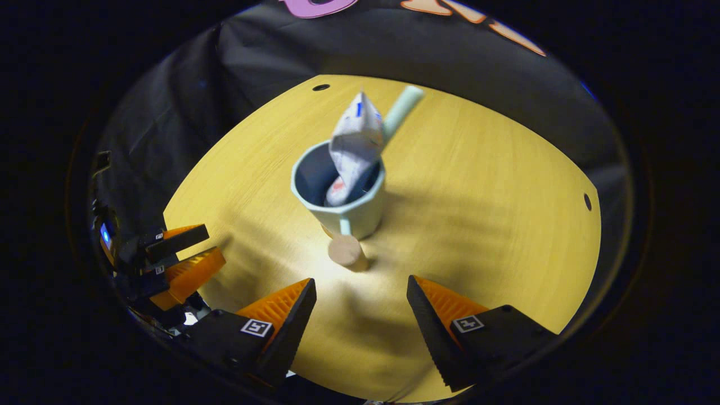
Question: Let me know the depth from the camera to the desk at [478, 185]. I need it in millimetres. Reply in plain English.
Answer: Somewhere near 236 mm.

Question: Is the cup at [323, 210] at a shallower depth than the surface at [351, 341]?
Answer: Yes.

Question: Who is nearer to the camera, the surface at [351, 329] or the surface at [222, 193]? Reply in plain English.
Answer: The surface at [351, 329] is nearer the lens.

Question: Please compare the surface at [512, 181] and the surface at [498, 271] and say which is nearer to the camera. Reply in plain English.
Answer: The surface at [498, 271], by the look of it.

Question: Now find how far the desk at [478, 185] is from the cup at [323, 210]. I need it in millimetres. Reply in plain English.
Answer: They're about 238 mm apart.

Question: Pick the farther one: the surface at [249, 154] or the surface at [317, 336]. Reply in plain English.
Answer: I think the surface at [249, 154].

